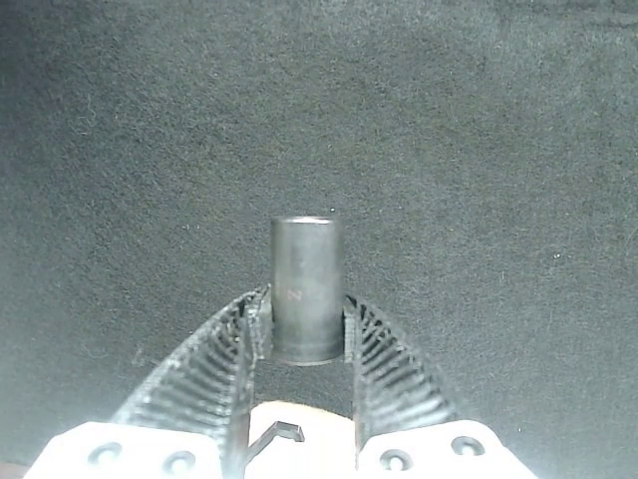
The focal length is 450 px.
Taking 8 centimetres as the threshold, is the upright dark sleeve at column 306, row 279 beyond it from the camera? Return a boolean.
True

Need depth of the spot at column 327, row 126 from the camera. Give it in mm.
Looks like 205 millimetres.

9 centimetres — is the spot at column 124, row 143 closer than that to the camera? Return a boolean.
False

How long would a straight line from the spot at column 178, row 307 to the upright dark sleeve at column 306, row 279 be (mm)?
About 129 millimetres.

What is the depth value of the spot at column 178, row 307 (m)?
0.219 metres or so.

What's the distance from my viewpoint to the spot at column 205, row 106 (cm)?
20.4 centimetres.

